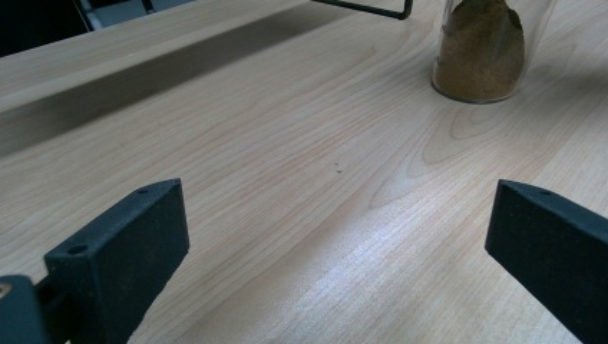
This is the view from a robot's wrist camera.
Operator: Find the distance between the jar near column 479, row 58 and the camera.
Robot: 6.2 inches.
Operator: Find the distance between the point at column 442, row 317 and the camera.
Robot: 3.7 inches.
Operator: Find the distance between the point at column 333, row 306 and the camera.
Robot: 3.9 inches.
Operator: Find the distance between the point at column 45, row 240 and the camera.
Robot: 5.1 inches.
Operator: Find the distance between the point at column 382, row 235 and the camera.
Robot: 4.6 inches.
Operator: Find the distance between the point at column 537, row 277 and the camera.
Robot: 2.7 inches.
